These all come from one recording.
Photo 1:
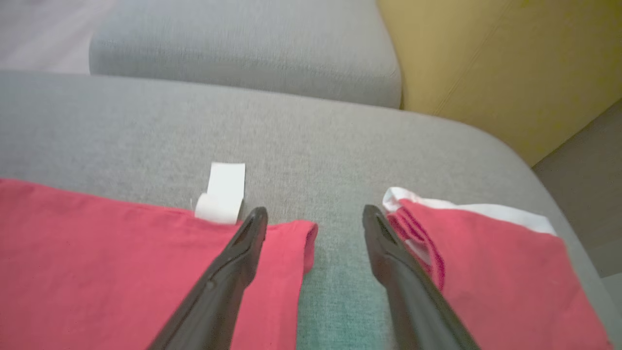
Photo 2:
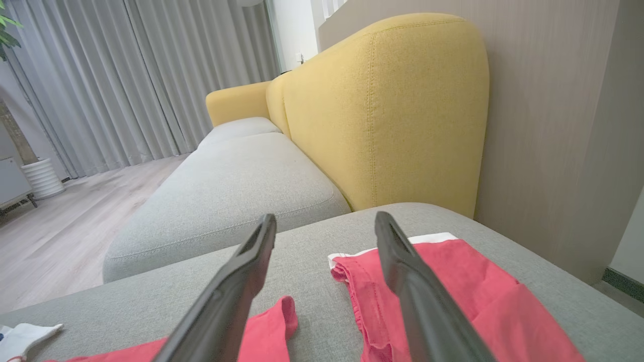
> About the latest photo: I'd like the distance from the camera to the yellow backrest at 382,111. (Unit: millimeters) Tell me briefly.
467 millimetres from the camera.
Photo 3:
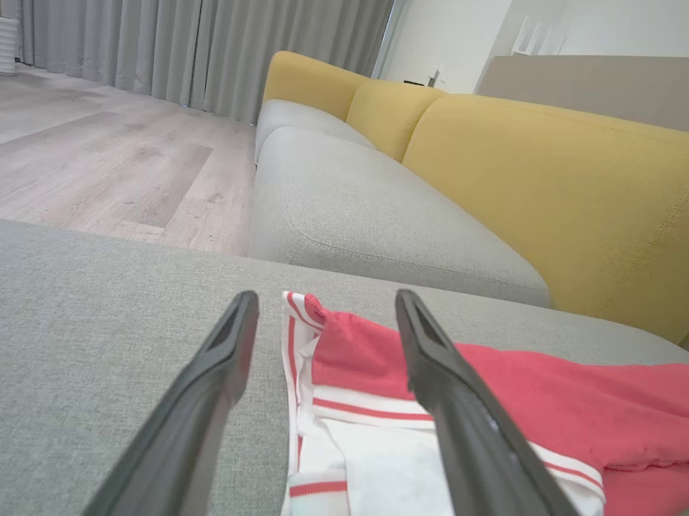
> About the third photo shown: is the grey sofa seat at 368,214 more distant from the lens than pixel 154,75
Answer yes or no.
no
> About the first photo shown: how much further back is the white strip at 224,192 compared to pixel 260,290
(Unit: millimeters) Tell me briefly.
Just about 42 millimetres.
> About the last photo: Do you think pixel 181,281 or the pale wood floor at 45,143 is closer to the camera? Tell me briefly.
pixel 181,281
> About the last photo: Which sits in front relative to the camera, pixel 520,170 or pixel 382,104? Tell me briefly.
Pixel 520,170, it seems.
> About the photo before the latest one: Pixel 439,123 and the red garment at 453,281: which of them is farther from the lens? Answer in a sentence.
Pixel 439,123 is the farther one.
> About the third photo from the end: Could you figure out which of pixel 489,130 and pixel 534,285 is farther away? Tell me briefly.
Probably pixel 489,130.
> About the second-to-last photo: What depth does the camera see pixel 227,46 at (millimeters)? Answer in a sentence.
It's roughly 3007 millimetres from the lens.
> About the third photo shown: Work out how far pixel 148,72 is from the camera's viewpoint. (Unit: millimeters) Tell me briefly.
Somewhere near 2957 millimetres.
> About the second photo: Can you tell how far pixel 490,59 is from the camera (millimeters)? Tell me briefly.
Approximately 513 millimetres.
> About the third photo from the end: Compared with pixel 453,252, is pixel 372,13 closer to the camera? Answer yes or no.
no
